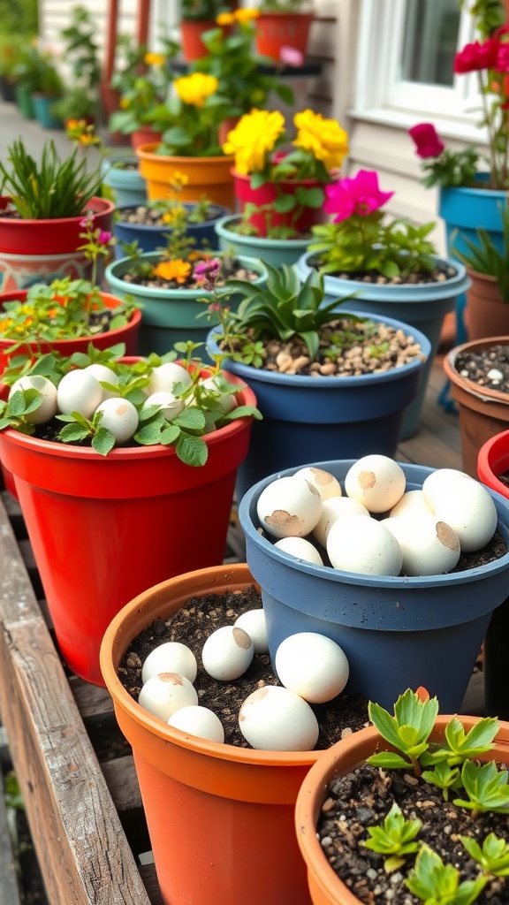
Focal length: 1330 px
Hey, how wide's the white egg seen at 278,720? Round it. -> About 0.05 m, judging by the image.
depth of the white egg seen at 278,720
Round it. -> Roughly 0.95 m.
